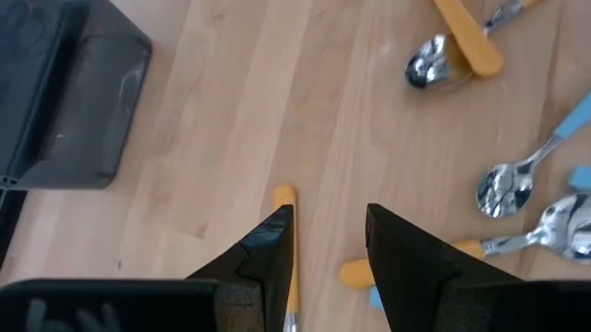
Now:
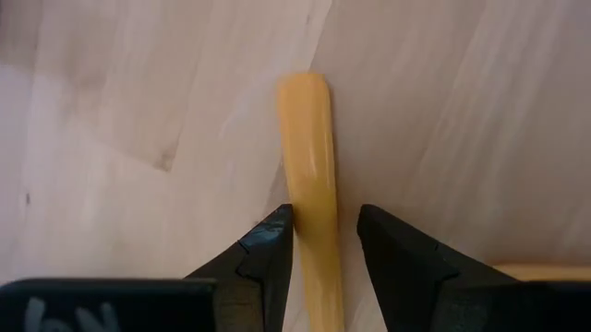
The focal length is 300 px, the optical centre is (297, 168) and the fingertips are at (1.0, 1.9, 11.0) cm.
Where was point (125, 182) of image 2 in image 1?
[178, 247]
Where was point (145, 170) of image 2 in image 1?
[189, 239]
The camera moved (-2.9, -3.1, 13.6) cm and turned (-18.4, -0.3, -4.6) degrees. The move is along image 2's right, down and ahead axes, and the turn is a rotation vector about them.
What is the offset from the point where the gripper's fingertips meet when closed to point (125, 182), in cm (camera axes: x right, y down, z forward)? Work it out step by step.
In image 1: (178, 247)
Lens distortion: small
Corrected for the turn = (178, 247) rotated by (18.4, 0.3, 4.6) degrees = (181, 140)
Disparity in x = 181 - 125 = 56 px
Pixels from centre = 181 - 297 = -116 px
Depth = (focal length * move right - pixels from centre * move ahead) / disparity = (300 * (-2.9) - (-116) * 13.6) / 56 = (-870 - (-1577.6)) / 56 = 707.6 / 56 = 12.6 cm
Right of the camera = (x - centre x) * depth / focal length = (125 - 297) * 12.6 / 300 = -7.2 cm
Down from the camera = (y - centre y) * depth / focal length = (182 - 168) * 12.6 / 300 = 0.6 cm
From the fingertips = (right, down, depth) - fingertips = (-7.2, 0.6, 12.6) - (1.0, 1.9, 11.0) = (-8.2, -1.3, 1.6) cm
Would the fingertips close on that exact spot? no
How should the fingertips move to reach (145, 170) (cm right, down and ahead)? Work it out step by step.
In image 1: (189, 239)
Lens distortion: small
Corrected for the turn = (189, 239) rotated by (18.4, 0.3, 4.6) degrees = (191, 133)
Disparity in x = 191 - 145 = 46 px
Pixels from centre = 191 - 297 = -106 px
Depth = (focal length * move right - pixels from centre * move ahead) / disparity = (300 * (-2.9) - (-106) * 13.6) / 46 = (-870 - (-1441.6)) / 46 = 571.6 / 46 = 12.4 cm
Right of the camera = (x - centre x) * depth / focal length = (145 - 297) * 12.4 / 300 = -6.3 cm
Down from the camera = (y - centre y) * depth / focal length = (170 - 168) * 12.4 / 300 = 0.1 cm
From the fingertips = (right, down, depth) - fingertips = (-6.3, 0.1, 12.4) - (1.0, 1.9, 11.0) = (-7.3, -1.8, 1.4) cm
Would the fingertips close on that exact spot? no
